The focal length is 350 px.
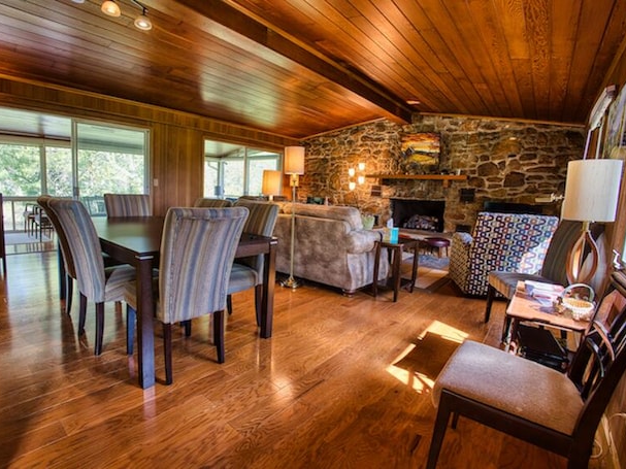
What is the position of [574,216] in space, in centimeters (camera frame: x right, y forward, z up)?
(137, 185, 9)

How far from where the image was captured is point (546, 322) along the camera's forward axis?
68.9 inches

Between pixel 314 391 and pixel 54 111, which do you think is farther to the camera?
pixel 54 111

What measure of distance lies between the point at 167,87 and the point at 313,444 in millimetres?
5153

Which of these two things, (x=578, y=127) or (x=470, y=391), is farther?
(x=578, y=127)

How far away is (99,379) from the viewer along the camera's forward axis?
1988mm

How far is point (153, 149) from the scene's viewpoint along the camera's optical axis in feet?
19.2

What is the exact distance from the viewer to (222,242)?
1.99 m

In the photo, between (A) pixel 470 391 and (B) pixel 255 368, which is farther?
(B) pixel 255 368

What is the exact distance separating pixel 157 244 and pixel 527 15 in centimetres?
319

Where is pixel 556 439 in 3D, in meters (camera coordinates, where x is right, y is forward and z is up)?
(0.79, 1.14, -0.67)

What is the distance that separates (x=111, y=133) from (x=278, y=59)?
10.6 ft

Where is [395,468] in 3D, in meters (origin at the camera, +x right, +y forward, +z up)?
(0.35, 1.48, -0.99)

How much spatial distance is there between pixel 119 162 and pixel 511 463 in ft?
19.9

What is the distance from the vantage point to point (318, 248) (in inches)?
152

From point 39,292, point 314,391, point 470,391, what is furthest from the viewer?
point 39,292

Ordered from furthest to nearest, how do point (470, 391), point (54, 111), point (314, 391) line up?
point (54, 111) → point (314, 391) → point (470, 391)

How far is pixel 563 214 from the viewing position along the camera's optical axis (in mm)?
1958

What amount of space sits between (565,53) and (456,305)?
259cm

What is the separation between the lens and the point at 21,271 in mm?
4080

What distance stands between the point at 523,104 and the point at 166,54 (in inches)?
198

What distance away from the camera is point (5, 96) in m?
4.27

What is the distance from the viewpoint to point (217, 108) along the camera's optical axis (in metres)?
6.15
